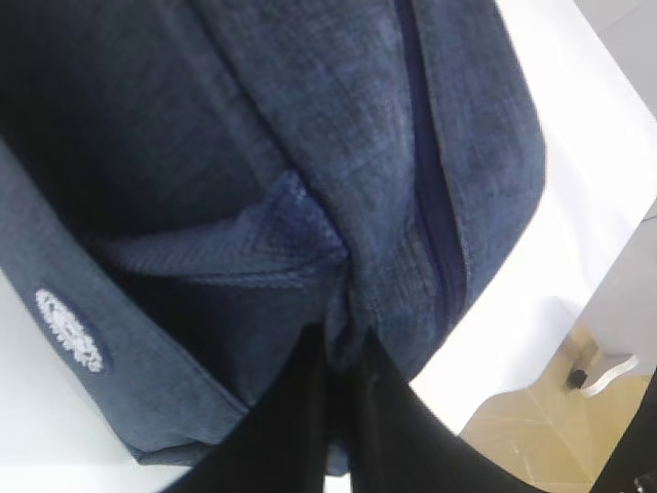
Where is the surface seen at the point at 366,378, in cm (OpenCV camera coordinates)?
(0.6, 2.7, 9.2)

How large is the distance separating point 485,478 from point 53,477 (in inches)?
5.81

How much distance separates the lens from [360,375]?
94 mm

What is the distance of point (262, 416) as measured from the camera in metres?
0.080

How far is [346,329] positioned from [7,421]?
0.121 meters

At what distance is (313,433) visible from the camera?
77mm

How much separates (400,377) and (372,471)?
0.089 ft

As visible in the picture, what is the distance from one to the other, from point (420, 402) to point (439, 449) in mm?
15

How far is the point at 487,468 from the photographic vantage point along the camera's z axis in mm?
67

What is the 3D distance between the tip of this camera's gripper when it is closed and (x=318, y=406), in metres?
0.035

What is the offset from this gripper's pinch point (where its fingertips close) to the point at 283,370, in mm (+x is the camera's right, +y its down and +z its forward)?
(-11, -6, -25)

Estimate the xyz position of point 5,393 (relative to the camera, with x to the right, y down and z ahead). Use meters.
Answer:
(-0.100, 0.050, 0.156)

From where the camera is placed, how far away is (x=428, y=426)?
77 millimetres

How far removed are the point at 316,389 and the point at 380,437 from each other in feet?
0.058

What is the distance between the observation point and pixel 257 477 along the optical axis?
0.063m

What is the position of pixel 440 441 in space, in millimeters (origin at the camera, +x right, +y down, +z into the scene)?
(16, 30, 73)

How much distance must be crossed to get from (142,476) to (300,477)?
5.17 inches

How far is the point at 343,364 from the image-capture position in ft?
0.331

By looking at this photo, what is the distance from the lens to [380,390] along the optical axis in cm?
8.8

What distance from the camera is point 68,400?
16.4 cm
